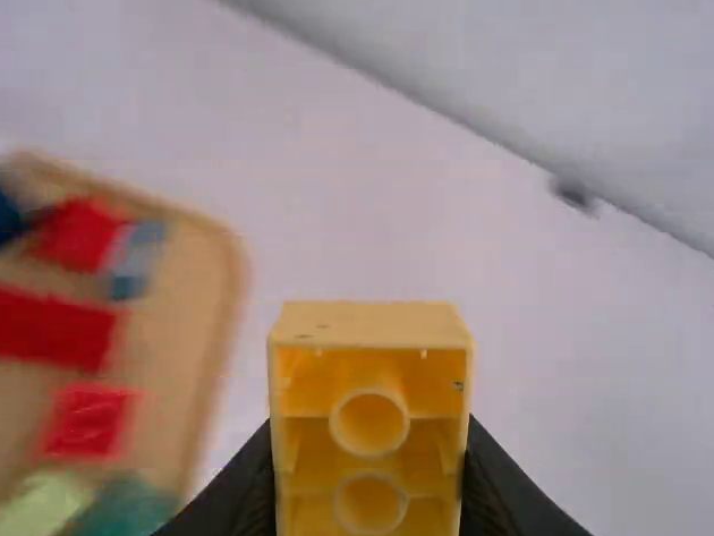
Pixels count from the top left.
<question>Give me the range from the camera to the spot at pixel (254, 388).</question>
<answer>265 mm</answer>
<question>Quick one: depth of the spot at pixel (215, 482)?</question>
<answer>64 mm</answer>
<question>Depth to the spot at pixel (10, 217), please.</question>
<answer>206 mm</answer>
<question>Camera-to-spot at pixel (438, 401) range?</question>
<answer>69 mm</answer>
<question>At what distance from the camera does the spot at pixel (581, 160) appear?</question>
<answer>476 mm</answer>
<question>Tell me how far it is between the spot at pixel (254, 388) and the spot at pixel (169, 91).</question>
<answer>200 mm</answer>
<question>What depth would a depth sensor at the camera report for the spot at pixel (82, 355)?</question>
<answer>212 mm</answer>
